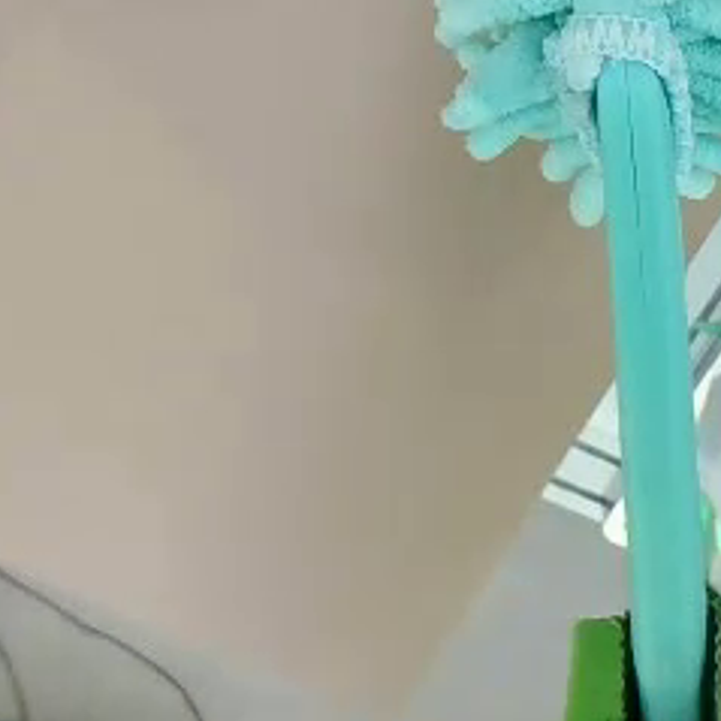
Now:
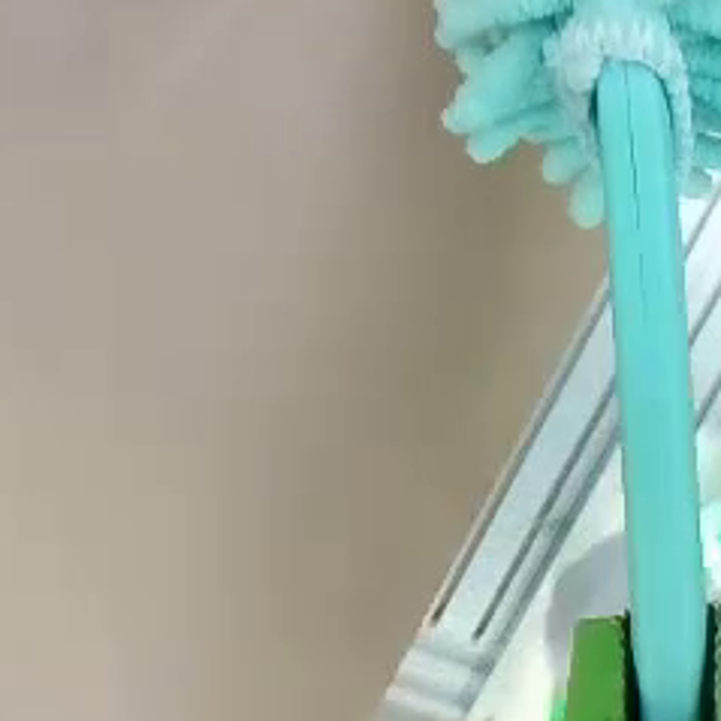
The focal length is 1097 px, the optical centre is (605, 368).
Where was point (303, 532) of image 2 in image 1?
[465, 333]
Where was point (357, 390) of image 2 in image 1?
[534, 186]
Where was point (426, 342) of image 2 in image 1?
hidden
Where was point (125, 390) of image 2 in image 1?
[281, 177]
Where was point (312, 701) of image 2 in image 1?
[460, 508]
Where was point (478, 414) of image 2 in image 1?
hidden
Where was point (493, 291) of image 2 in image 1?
hidden
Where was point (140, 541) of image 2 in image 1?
[289, 337]
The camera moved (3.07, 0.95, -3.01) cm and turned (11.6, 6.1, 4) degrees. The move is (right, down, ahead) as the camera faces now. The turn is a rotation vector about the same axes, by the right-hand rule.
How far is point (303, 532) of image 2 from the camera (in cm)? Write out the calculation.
In image 1: (465, 333)
Lens distortion: too large to triangulate
Estimated depth ~ 48.4 cm
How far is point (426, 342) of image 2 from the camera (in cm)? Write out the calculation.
In image 1: hidden, so can't triangulate
Estimated depth ~ 47.3 cm
